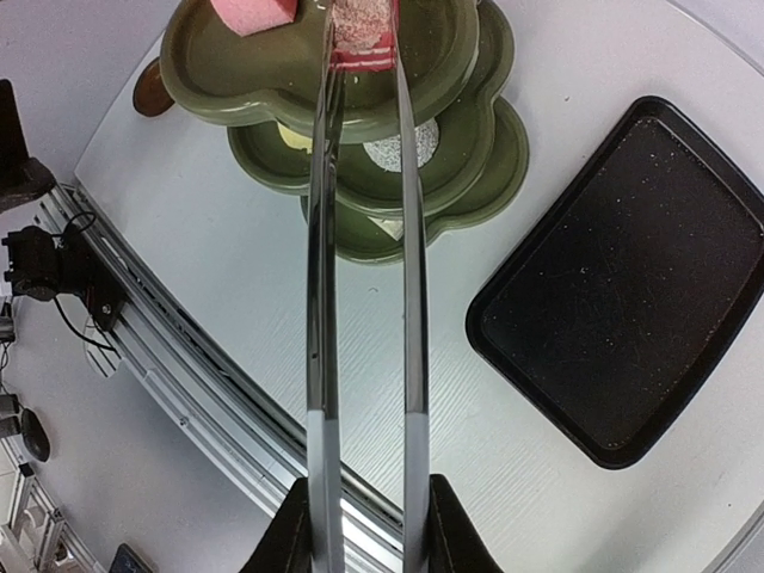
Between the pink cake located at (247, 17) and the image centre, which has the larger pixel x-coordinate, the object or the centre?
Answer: the centre
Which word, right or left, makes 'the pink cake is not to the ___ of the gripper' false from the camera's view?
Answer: left
